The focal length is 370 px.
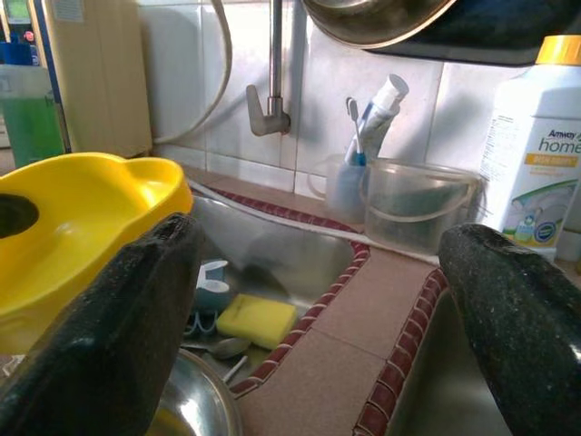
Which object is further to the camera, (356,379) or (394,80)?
(394,80)

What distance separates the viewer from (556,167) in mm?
332

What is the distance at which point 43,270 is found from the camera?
0.680 feet

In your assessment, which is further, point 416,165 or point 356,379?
point 416,165

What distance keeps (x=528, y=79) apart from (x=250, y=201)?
14.77 inches

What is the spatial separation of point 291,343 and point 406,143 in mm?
319

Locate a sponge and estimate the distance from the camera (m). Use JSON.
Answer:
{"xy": [256, 320], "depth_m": 0.502}

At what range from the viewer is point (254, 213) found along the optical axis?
528 mm

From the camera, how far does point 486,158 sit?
1.262ft

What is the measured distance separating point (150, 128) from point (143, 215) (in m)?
0.592

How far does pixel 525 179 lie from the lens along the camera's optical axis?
33.8 centimetres

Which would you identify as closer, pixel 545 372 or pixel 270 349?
pixel 545 372

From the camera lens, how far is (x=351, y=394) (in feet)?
0.776

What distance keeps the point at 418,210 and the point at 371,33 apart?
0.683 feet

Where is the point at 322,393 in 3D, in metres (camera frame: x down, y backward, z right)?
(0.119, -0.236, 0.021)

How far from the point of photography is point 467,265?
87 mm

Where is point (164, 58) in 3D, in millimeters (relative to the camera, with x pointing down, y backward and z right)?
(-277, -658, -228)

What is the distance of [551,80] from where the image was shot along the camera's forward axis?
31.5 cm
